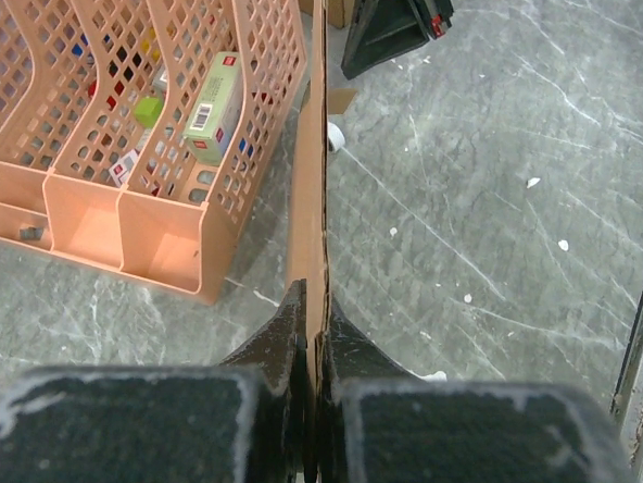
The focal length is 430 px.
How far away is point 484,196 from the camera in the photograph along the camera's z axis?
43.0 cm

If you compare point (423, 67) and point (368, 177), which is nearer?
point (368, 177)

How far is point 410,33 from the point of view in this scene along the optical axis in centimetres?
36.8

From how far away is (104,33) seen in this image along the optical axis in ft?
1.342

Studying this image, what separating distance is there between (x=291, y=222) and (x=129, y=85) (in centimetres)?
23.5

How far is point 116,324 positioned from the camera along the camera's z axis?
416 millimetres

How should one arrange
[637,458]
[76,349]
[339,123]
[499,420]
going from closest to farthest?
[499,420] < [637,458] < [76,349] < [339,123]

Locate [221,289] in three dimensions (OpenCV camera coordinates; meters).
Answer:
(-0.099, 0.048, 0.419)

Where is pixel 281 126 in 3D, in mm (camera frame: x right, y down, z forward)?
(-46, -131, 486)

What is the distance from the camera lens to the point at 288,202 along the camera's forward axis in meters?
0.451

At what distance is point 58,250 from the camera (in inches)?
16.19

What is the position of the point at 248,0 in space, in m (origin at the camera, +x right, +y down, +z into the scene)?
(-0.060, -0.198, 0.345)

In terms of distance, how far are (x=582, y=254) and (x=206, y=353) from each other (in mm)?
363

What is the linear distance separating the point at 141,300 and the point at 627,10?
0.647m

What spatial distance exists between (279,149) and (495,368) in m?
0.310

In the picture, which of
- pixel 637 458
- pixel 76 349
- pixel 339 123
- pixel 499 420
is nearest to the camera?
pixel 499 420

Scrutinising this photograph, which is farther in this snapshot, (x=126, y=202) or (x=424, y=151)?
(x=424, y=151)

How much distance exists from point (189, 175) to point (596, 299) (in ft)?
1.386

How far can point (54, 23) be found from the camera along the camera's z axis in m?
0.447

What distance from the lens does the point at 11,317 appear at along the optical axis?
43.0cm

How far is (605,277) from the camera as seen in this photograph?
1.267ft

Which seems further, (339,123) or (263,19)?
(339,123)

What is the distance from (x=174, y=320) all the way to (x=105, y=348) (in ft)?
0.233
